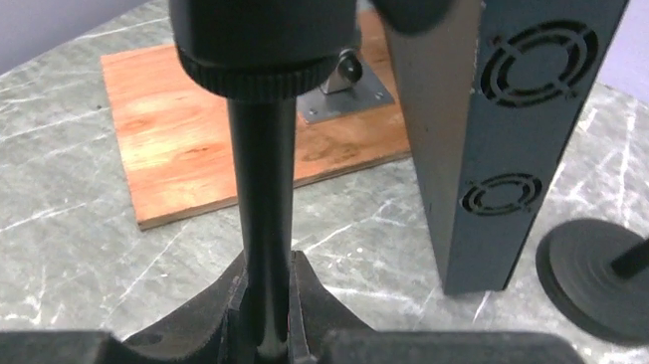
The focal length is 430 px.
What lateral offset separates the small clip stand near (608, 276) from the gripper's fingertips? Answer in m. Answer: right: 0.257 metres
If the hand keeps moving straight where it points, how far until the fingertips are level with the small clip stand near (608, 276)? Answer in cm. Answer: 9.3 centimetres
